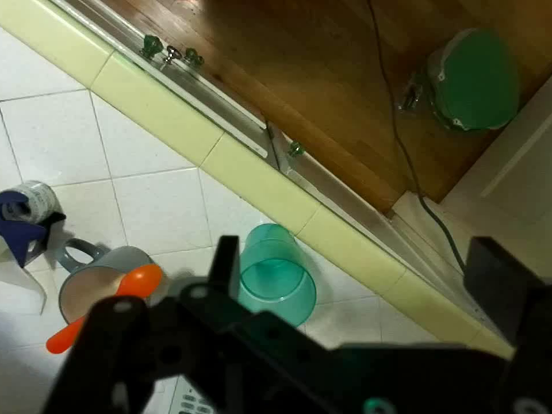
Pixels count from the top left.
Measured from the camera, the yellow tile edging at column 260, row 184 is 53.5cm away.
Measured from the camera, the tall translucent green plastic cup at column 278, row 278 is 51.4cm away.
Measured from the camera, the spot at column 194, row 147 is 51.6cm away.
Measured from the camera, the spot at column 526, row 165 is 123.6cm away.
Measured from the camera, the spot at column 259, row 355 is 8.5cm away.
Measured from the camera, the spot at column 11, row 290 is 55.7cm away.
The spot at column 393, row 200 sits 152.3cm from the camera.
